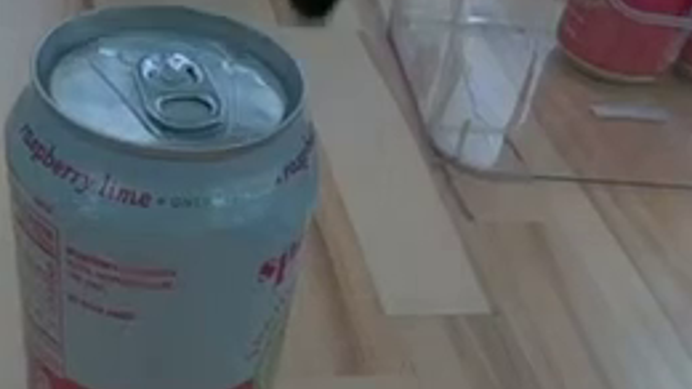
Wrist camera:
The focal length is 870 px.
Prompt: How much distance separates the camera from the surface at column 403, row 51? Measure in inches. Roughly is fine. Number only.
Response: 18

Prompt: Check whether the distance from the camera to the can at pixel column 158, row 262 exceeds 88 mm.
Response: yes

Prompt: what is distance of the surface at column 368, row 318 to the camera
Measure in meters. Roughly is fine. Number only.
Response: 0.31

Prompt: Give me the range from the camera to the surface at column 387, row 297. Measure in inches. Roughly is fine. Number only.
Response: 13

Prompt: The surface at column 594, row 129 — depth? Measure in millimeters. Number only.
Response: 438

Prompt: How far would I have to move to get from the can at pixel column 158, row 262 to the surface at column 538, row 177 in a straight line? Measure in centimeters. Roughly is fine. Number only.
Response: 26

